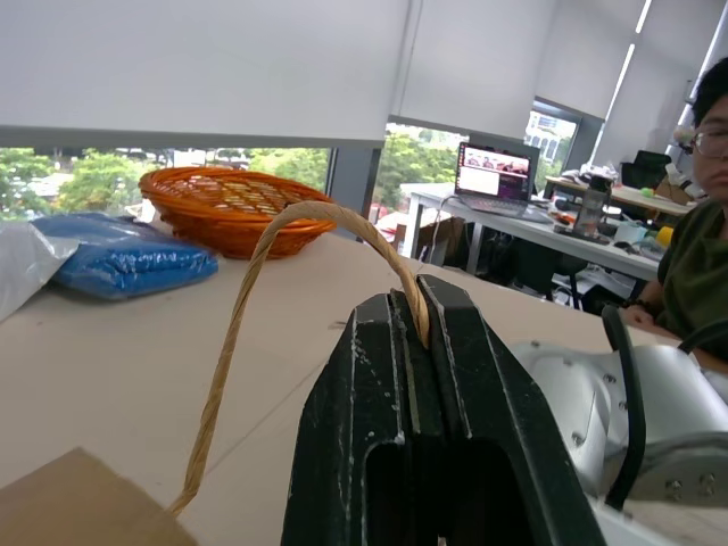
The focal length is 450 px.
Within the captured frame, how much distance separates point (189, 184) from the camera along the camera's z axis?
678 millimetres

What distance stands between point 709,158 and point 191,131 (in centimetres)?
95.3

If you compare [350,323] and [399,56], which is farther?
[399,56]

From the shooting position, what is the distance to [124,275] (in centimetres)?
42.2

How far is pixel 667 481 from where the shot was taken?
0.601 feet

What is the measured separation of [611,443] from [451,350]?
154mm

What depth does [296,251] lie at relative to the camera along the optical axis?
0.620 m

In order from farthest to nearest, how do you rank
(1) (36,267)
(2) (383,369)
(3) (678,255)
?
(3) (678,255) > (1) (36,267) > (2) (383,369)

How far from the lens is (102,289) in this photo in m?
0.411

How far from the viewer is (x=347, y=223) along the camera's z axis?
92 mm

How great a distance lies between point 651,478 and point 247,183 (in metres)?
0.670

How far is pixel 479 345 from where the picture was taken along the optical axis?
69mm

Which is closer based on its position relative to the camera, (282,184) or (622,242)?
(282,184)

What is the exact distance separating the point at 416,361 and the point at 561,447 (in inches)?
0.92

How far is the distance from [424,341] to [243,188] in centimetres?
70.2

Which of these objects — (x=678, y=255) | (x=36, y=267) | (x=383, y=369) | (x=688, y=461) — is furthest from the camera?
(x=678, y=255)

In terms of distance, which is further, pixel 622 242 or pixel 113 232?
pixel 622 242

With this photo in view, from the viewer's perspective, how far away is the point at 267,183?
0.742m

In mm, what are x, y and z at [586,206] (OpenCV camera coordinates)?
(682, -209, 1367)

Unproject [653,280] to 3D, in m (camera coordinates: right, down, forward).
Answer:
(0.703, 0.014, 1.079)

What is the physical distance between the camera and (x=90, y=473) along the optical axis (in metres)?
0.250

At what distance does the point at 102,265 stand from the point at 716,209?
1.076m

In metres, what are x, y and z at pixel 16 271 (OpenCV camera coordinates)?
(-0.294, -0.003, 0.376)
